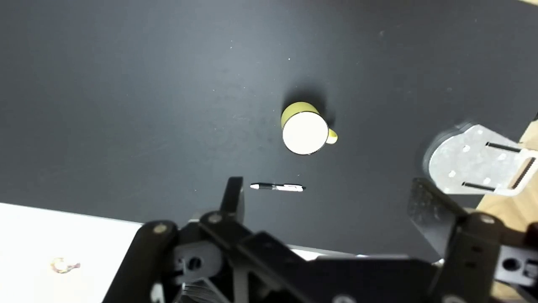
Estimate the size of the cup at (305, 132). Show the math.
Actual span: about 11.2 cm
Edges: (286, 108), (318, 149)
Span in the image = sqrt((318 - 286)^2 + (149 - 108)^2) = 52 px
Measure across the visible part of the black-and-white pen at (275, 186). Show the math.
Actual span: about 13.6 cm
Edges: (250, 185), (304, 188)
Span in the image = sqrt((304 - 250)^2 + (188 - 185)^2) = 54 px
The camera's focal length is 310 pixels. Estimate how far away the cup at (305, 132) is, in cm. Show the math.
Depth = focal length * actual span / span in the image = 310 * 11.2 / 52 = 66.8 cm
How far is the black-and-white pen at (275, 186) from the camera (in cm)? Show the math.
Depth = focal length * actual span / span in the image = 310 * 13.6 / 54 = 78.1 cm
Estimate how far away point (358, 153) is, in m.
0.751
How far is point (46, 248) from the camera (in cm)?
83.0
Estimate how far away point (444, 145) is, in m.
0.736
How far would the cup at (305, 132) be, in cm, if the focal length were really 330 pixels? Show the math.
Depth = focal length * actual span / span in the image = 330 * 11.2 / 52 = 71.1 cm
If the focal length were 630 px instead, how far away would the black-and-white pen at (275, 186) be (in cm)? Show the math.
Depth = focal length * actual span / span in the image = 630 * 13.6 / 54 = 158.7 cm
